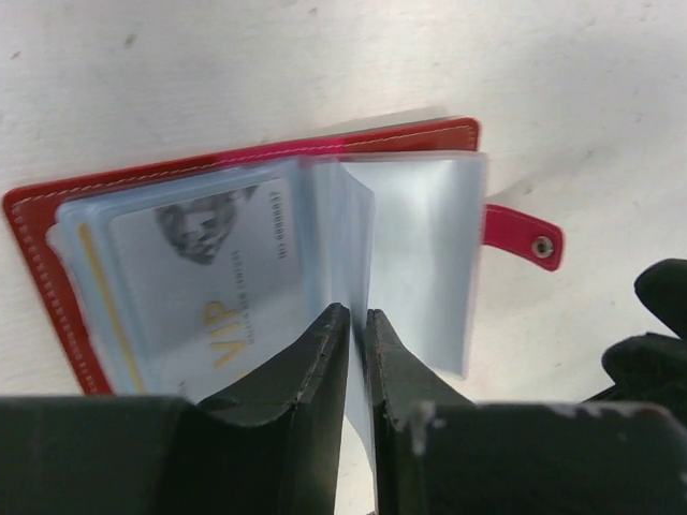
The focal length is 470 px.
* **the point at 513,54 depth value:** 19 cm
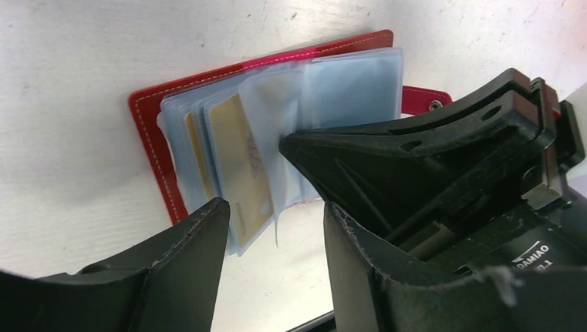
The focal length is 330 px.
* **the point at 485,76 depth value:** 31 cm
